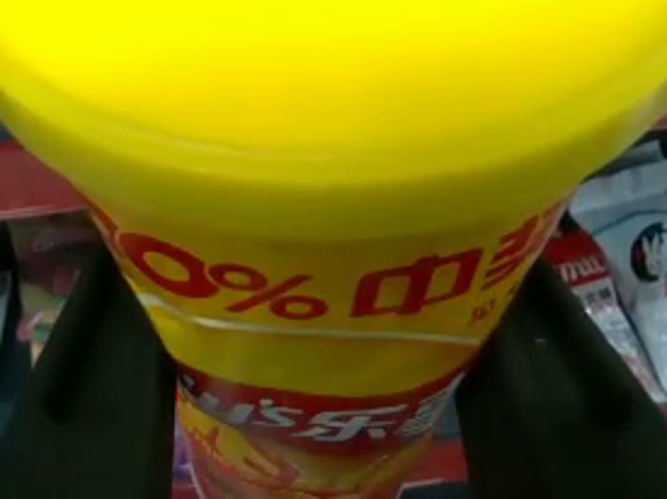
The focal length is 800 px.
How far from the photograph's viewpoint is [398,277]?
6.3 centimetres

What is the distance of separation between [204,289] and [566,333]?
0.045m

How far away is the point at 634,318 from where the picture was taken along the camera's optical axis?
77.5 centimetres

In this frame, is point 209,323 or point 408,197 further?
point 209,323

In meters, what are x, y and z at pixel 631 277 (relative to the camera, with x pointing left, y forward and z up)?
(-0.277, 0.784, -0.026)

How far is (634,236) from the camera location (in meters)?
0.803

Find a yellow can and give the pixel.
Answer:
[318,132]

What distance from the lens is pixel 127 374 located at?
82mm

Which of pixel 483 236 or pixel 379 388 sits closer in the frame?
pixel 483 236

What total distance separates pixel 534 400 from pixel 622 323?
71.9cm

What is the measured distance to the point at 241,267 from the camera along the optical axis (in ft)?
0.201

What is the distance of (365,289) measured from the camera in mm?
64

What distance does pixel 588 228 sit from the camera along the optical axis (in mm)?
807

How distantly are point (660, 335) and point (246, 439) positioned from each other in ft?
2.418

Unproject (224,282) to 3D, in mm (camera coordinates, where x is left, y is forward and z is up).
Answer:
(9, 64, -3)

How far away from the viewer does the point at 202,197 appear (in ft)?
0.170
